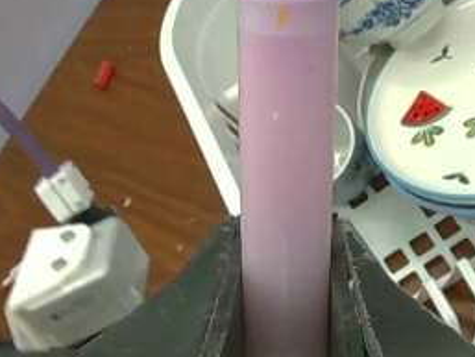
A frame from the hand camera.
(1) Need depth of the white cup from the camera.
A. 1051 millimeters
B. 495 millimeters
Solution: B
